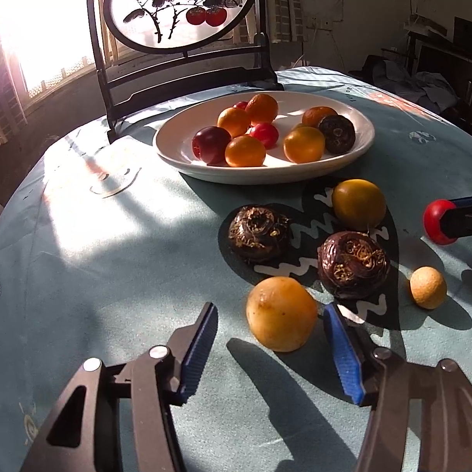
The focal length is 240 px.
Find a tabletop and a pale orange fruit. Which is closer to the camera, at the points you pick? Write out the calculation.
Tabletop: at (76, 279), depth ≈ 14.6 cm
Pale orange fruit: at (281, 314), depth ≈ 10.3 cm
Compare the depths: 10.3 < 14.6
Answer: pale orange fruit
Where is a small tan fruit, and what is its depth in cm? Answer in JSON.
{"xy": [428, 287], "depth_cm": 12.1}
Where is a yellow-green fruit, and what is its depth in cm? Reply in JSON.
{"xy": [359, 204], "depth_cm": 15.7}
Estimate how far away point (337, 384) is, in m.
0.107
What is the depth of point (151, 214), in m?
0.194
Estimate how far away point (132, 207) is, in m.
0.201
